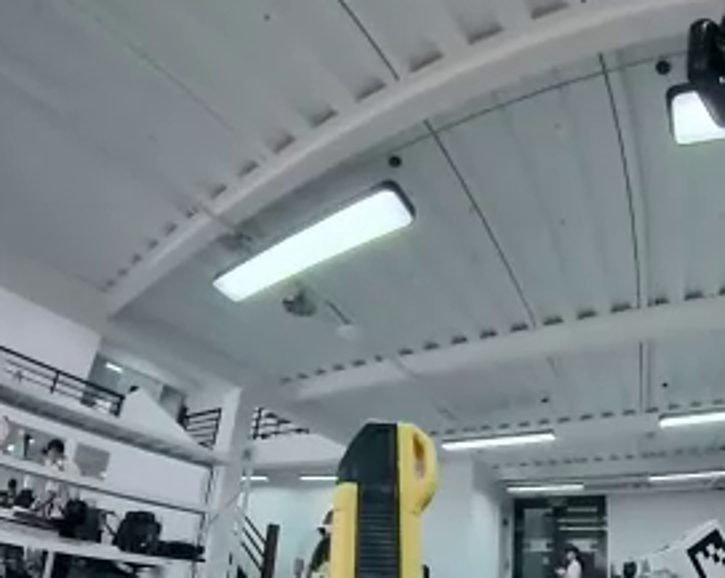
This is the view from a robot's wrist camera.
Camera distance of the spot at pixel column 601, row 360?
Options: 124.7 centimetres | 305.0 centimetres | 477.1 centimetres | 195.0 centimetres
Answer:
305.0 centimetres
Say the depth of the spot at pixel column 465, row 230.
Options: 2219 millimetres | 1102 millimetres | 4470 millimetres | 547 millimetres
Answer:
2219 millimetres
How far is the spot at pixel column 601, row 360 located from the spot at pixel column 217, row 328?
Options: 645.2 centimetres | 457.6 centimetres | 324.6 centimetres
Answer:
324.6 centimetres
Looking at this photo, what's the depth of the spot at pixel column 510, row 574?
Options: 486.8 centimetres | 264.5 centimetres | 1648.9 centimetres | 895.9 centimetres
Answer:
486.8 centimetres
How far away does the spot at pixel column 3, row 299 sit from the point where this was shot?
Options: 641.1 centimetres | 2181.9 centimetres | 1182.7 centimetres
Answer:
641.1 centimetres
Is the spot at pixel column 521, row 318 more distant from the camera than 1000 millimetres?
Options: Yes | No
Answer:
Yes
